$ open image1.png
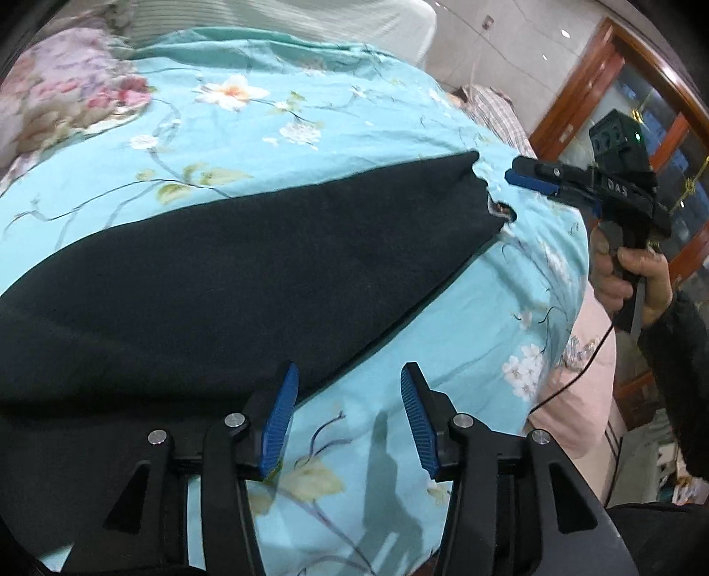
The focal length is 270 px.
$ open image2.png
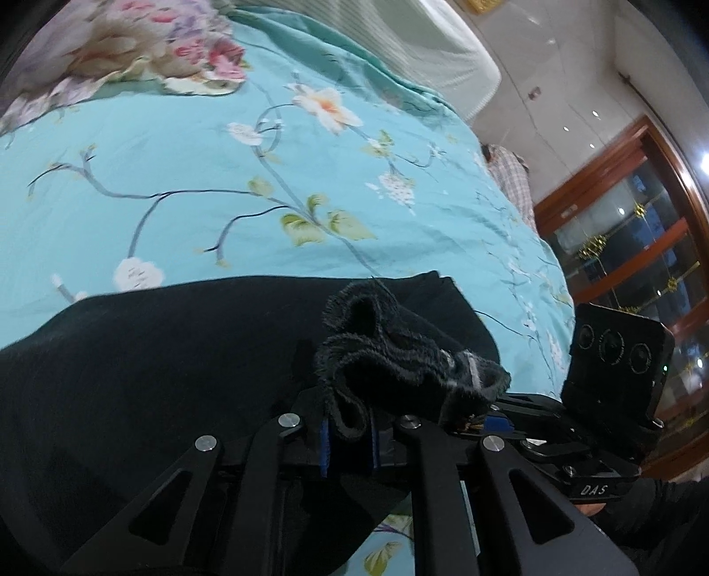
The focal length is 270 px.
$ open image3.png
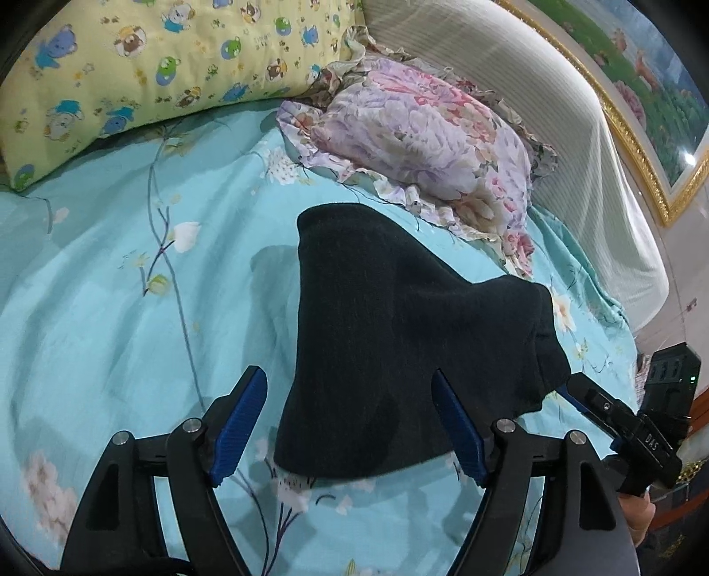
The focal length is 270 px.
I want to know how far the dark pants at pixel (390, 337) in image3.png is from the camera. ~5.7 inches.
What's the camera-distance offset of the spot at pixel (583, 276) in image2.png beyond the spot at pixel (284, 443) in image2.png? ~61.4 inches.
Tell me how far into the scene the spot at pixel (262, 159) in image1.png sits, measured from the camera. ~9.0 inches.
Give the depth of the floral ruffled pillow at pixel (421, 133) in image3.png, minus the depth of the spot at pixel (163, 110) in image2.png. 6.2 inches.
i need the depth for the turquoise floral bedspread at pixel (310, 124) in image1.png ~11.4 inches.
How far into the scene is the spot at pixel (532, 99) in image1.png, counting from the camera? ~41.6 inches.
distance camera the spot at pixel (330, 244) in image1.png ~7.5 inches.
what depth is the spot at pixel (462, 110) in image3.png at ~12.4 inches.
